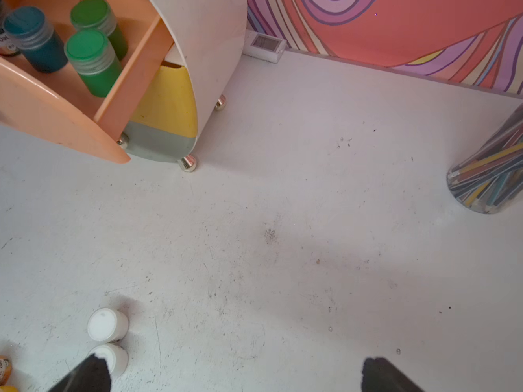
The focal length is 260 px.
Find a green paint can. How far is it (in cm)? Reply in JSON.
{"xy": [89, 50], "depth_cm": 20.7}
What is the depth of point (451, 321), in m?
0.318
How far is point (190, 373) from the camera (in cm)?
29.7
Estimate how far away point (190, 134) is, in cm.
30.9
